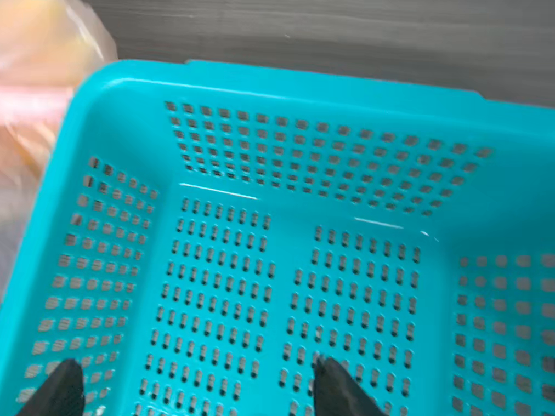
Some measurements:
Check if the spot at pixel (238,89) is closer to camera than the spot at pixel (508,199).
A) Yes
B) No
A
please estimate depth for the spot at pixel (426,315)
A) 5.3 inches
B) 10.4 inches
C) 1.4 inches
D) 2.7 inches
B
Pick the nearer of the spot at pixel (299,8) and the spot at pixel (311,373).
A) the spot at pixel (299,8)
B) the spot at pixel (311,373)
B
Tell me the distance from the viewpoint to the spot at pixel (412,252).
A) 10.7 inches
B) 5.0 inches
A
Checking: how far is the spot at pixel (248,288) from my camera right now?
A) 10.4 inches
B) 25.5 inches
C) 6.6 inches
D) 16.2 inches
A
